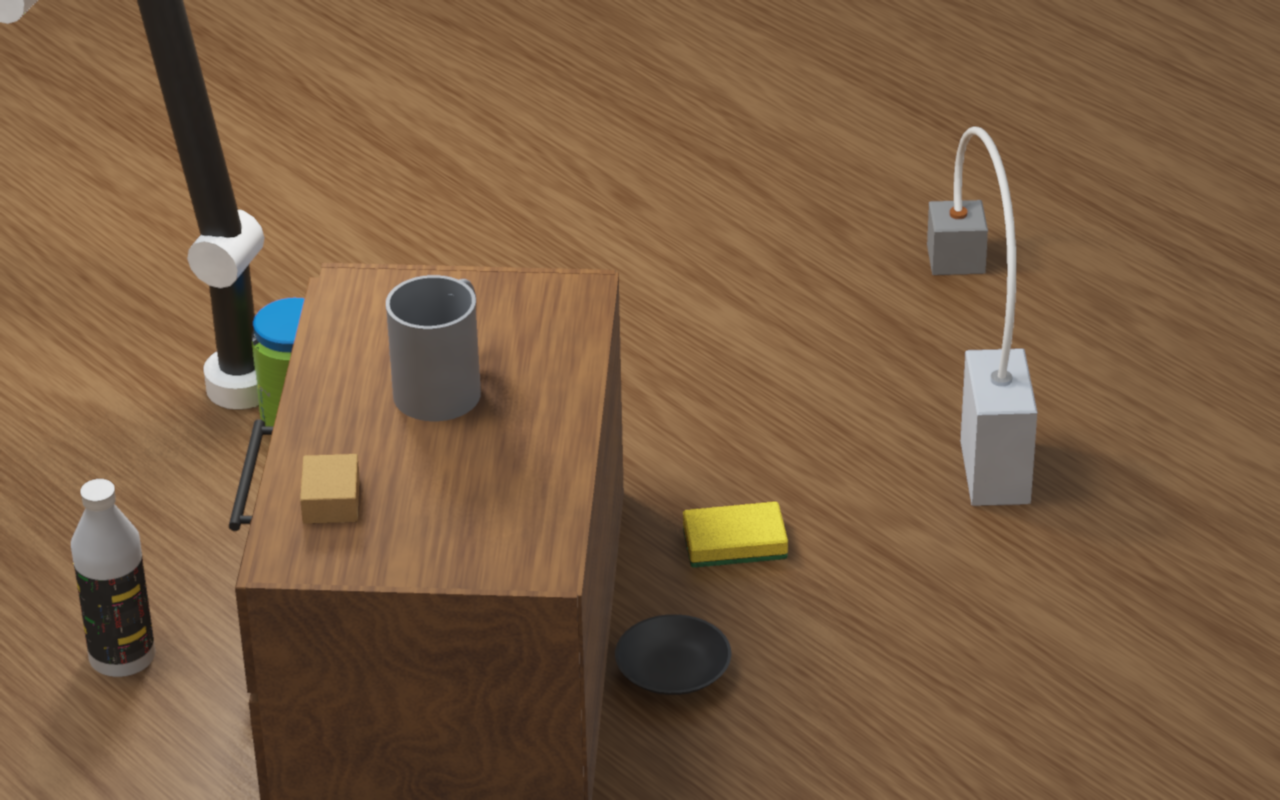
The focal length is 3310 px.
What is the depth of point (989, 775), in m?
2.99
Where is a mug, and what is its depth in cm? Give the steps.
Location: (434, 347)
Endpoints: (430, 276), (436, 420)
Apparent size = sqrt((436 - 430)^2 + (420 - 276)^2) = 144 px
Real size ≈ 12.9 cm
Distance from the camera = focal length * real size / apparent size = 3310 * 12.9 / 144 = 296.5 cm
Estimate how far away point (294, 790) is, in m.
2.94
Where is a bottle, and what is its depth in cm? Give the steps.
Location: (111, 585)
Endpoints: (77, 582), (144, 572)
Apparent size = sqrt((144 - 77)^2 + (582 - 572)^2) = 68 px
Real size ≈ 6.2 cm
Distance from the camera = focal length * real size / apparent size = 3310 * 6.2 / 68 = 301.8 cm
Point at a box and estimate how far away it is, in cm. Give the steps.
Location: (330, 488)
Endpoints: (301, 489), (358, 487)
Apparent size = sqrt((358 - 301)^2 + (489 - 487)^2) = 57 px
Real size ≈ 4.9 cm
Distance from the camera = focal length * real size / apparent size = 3310 * 4.9 / 57 = 284.5 cm
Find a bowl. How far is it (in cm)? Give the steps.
Location: (673, 654)
Endpoints: (615, 654), (730, 654)
Apparent size = 730 - 615 = 115 px
Real size ≈ 10.8 cm
Distance from the camera = focal length * real size / apparent size = 3310 * 10.8 / 115 = 310.9 cm
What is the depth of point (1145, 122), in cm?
383.4
